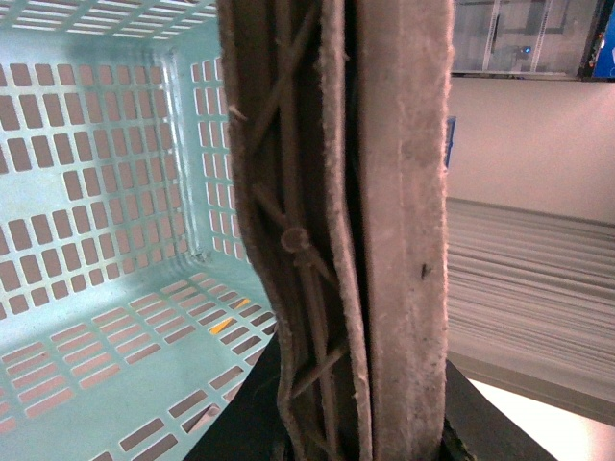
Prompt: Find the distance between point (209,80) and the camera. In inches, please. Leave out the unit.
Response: 11.9

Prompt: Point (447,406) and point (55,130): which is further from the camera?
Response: point (55,130)

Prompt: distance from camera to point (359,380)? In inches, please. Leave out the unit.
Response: 2.8

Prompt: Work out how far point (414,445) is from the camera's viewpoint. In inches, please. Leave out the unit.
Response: 2.7

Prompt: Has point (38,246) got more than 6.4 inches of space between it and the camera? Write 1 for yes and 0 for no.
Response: 1

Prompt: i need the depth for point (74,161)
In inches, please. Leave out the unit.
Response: 11.3

